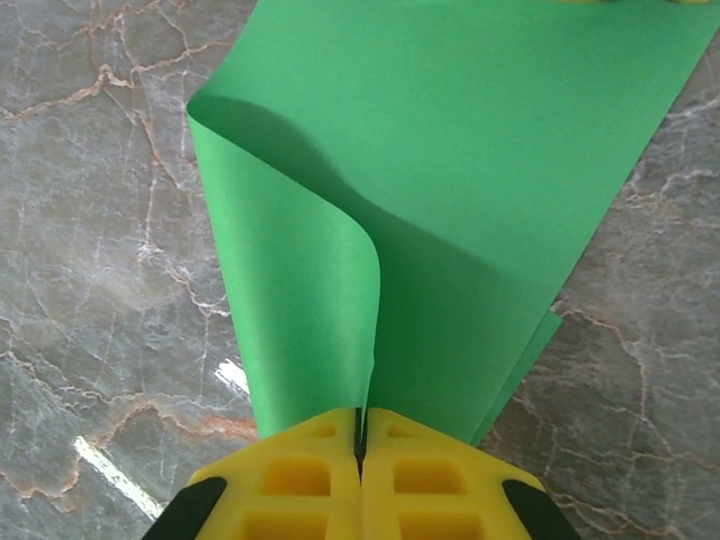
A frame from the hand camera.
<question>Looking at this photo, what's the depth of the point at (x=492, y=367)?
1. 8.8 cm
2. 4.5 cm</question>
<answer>1. 8.8 cm</answer>
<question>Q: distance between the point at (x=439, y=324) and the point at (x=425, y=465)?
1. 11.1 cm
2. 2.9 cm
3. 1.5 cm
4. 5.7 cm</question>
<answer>2. 2.9 cm</answer>
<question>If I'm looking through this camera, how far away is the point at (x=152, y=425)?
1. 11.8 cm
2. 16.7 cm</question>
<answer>1. 11.8 cm</answer>
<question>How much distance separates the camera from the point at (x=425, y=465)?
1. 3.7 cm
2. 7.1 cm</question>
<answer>2. 7.1 cm</answer>
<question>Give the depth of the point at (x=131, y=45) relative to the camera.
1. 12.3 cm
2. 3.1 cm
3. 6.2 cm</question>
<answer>1. 12.3 cm</answer>
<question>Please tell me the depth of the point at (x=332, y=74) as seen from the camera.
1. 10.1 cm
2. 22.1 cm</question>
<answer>1. 10.1 cm</answer>
